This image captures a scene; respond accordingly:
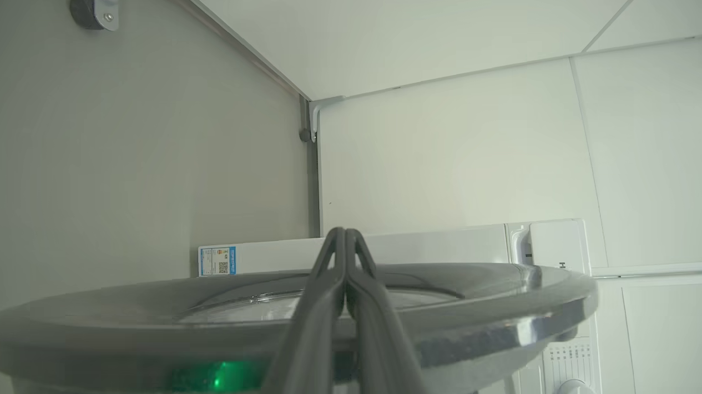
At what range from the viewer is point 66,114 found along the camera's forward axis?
1.431 feet

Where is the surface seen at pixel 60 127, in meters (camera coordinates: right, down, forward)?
(-0.483, -0.117, 0.424)

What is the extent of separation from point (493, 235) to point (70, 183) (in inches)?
27.20

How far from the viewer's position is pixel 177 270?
595mm

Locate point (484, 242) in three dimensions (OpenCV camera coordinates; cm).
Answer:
(20.6, 7.2, 42.4)

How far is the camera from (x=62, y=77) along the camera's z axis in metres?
0.434

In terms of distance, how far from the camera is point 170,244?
59.5cm

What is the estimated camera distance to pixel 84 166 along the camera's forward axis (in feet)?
1.491

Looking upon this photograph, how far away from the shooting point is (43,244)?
0.386m

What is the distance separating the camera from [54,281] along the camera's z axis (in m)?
0.392

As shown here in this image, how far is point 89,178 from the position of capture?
0.460 m

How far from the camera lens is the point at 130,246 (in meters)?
0.515

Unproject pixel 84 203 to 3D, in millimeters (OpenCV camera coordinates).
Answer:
(-459, 12, 449)
